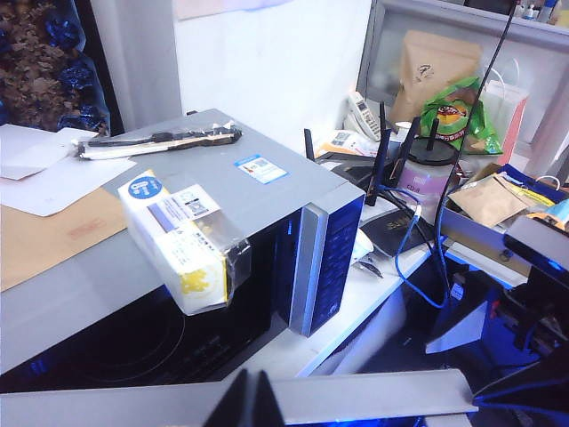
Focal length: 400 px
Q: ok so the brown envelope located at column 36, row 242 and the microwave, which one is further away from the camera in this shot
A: The microwave
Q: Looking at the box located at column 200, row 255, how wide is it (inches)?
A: 3.1 inches
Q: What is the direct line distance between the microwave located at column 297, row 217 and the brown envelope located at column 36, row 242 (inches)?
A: 10.7 inches
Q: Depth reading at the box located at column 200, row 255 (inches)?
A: 12.5 inches
